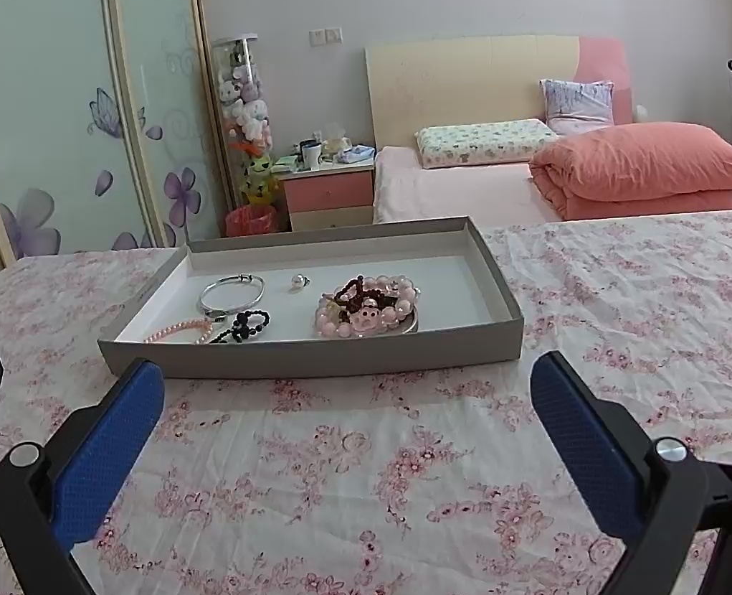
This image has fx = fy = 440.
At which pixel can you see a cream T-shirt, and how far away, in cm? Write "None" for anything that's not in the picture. None
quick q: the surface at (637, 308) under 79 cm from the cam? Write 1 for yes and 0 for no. 1
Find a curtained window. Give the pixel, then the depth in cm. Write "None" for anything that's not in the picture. None
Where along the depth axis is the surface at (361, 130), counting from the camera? 225.6 cm
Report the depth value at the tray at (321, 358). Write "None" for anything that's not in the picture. 30.0 cm
